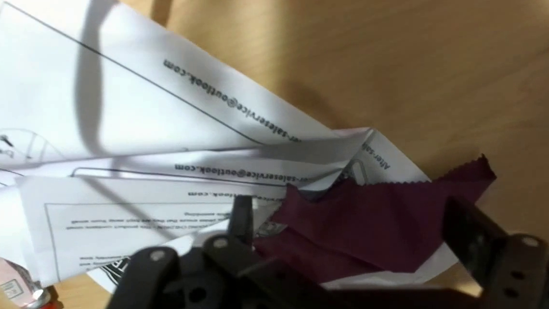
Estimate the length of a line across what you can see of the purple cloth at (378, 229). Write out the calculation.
Real size: about 5.4 cm
Opposite edges: (371, 184), (385, 270)
Size in pixels = sqrt((385 - 371)^2 + (270 - 184)^2) = 87 px
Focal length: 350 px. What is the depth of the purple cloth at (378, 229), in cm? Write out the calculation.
Depth = focal length * real size / size in pixels = 350 * 5.4 / 87 = 21.7 cm
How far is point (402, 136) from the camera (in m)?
0.209
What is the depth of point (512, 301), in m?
0.082
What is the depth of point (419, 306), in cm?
9.0
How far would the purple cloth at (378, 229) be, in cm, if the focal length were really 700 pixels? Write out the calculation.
Depth = focal length * real size / size in pixels = 700 * 5.4 / 87 = 43.4 cm
